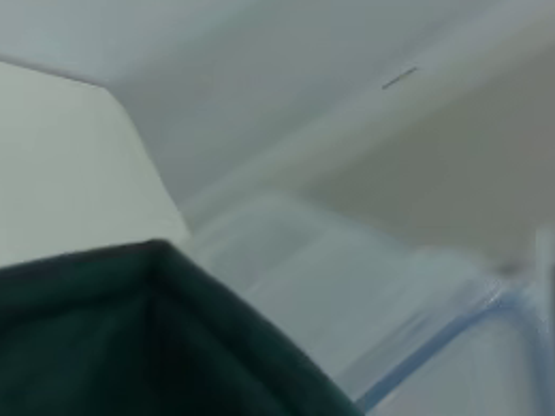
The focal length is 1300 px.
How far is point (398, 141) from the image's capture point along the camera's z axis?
4.883ft

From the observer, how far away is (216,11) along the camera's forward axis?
847 millimetres

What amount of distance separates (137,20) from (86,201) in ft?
0.391

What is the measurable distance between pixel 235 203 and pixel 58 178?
69.1 centimetres

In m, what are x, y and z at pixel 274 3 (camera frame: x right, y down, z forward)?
(-0.002, -0.140, 0.886)

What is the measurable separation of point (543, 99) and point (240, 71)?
1.807 feet

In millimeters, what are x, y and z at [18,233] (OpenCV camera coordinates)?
(-135, 13, 668)

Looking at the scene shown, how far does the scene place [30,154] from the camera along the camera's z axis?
72.9 cm

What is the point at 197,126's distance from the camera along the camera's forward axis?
3.573 ft

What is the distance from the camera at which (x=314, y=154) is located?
139.5 cm

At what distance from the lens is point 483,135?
1.469 m

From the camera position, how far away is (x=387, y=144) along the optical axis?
1492mm

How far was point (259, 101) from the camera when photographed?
43.54 inches

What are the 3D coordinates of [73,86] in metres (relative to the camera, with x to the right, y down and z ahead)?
(-0.133, -0.080, 0.843)

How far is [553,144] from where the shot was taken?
1455 mm
